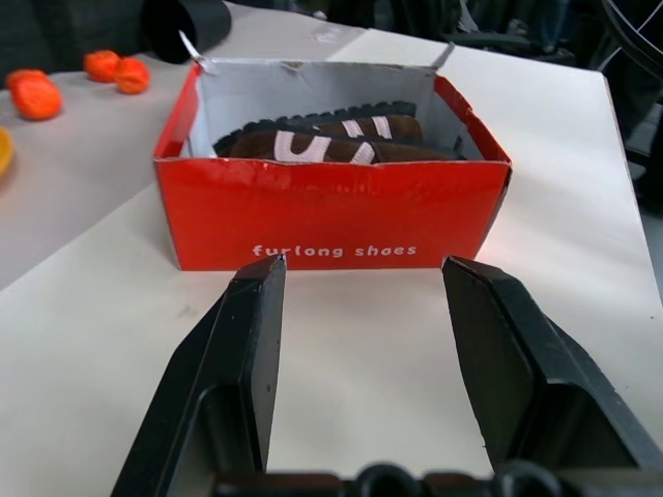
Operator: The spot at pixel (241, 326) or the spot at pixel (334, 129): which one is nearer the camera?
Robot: the spot at pixel (241, 326)
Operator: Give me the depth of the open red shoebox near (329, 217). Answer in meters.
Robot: about 0.233 m
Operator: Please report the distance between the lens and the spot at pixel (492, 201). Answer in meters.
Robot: about 0.235 m
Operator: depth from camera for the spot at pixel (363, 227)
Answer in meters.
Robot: about 0.239 m
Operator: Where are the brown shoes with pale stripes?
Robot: Inside the open box
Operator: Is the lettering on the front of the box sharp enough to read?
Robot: Yes, the white lettering is clear enough to read.
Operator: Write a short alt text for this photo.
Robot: A robot gripper faces an open red shoebox holding a pair of brown shoes on a white table.
